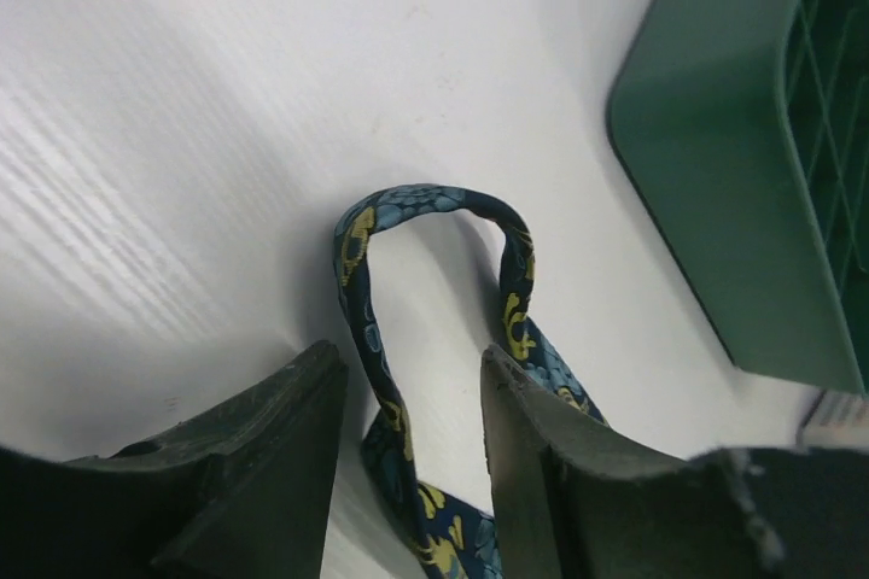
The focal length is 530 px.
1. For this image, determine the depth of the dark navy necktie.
19.7 centimeters
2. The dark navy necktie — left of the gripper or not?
no
